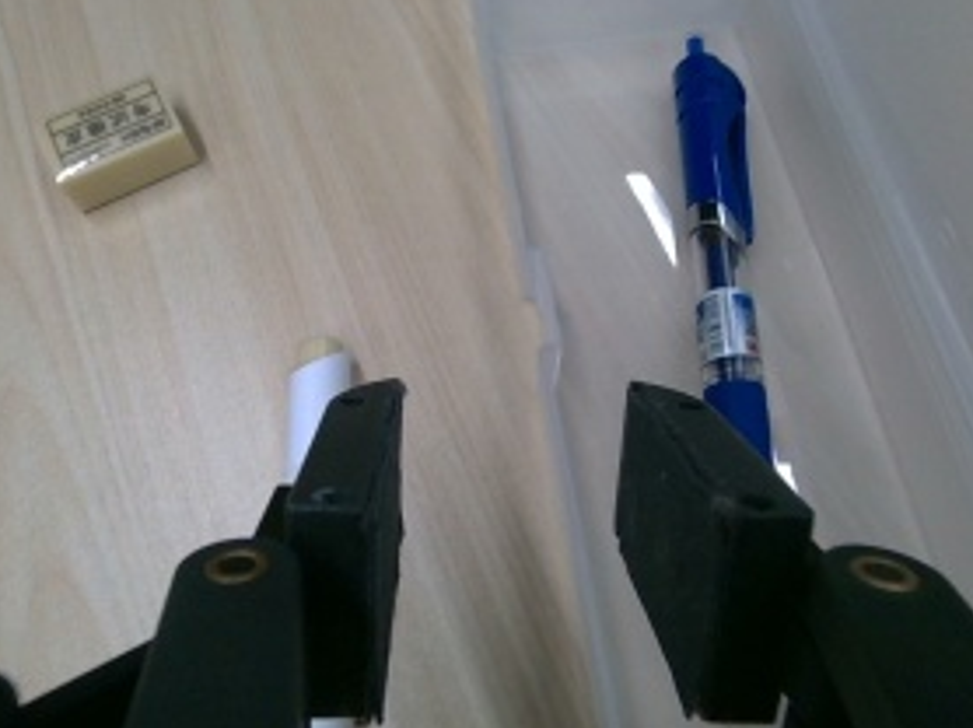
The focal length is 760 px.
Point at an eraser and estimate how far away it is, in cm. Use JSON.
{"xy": [120, 145], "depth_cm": 17.9}
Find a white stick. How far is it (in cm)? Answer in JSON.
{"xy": [320, 376], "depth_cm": 15.4}
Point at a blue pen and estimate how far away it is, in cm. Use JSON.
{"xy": [708, 85], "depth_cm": 17.7}
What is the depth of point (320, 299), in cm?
17.4
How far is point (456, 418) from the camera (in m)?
0.16
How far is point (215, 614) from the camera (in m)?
0.06
